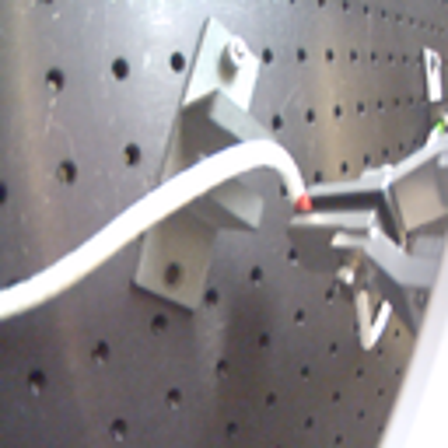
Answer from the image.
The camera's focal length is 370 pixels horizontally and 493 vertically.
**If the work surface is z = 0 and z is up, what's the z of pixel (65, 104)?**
Its height is 0.000m.

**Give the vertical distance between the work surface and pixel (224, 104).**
It's 0.028m up.

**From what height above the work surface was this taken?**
The camera is at 0.127m.

